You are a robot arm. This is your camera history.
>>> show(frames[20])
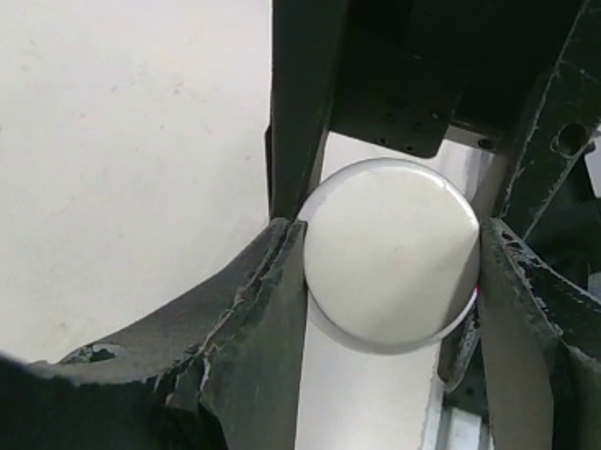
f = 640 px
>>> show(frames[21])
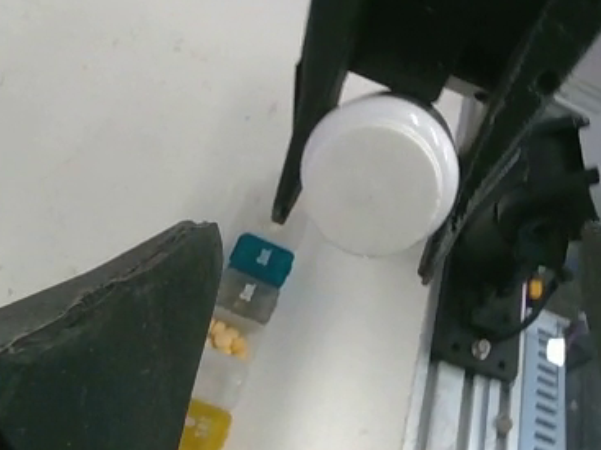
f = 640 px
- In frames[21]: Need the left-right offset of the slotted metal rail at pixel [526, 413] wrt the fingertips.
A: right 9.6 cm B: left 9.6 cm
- A
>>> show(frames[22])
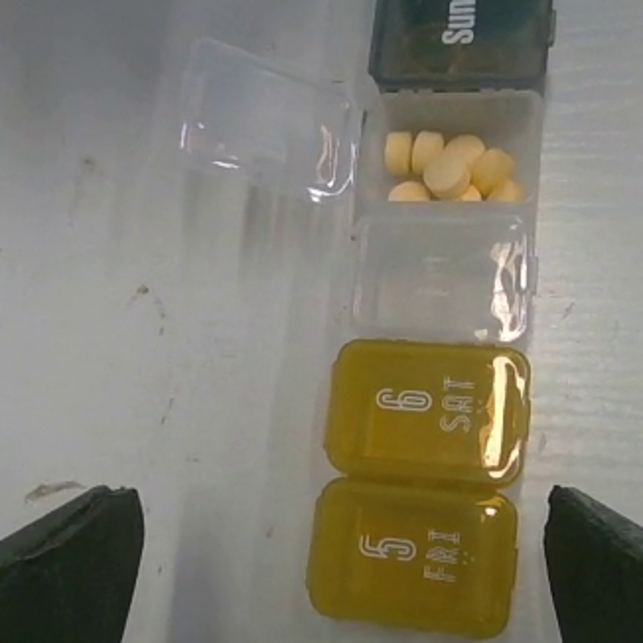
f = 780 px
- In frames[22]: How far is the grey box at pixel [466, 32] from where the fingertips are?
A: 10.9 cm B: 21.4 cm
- A
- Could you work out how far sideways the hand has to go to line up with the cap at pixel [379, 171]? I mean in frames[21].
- Left 0.5 cm
